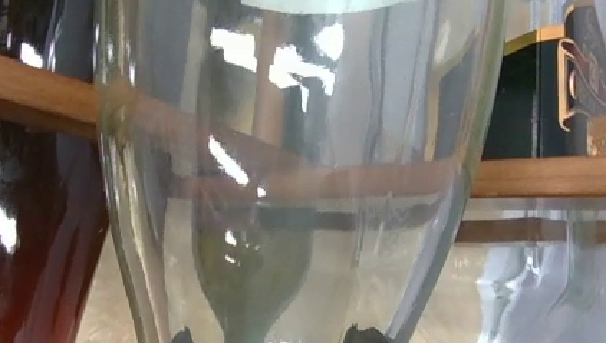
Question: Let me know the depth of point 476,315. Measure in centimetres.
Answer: 20.3 cm

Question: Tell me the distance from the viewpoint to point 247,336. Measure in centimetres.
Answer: 10.5 cm

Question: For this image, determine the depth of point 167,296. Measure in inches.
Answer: 4.3 in

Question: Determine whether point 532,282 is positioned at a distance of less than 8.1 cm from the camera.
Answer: nope

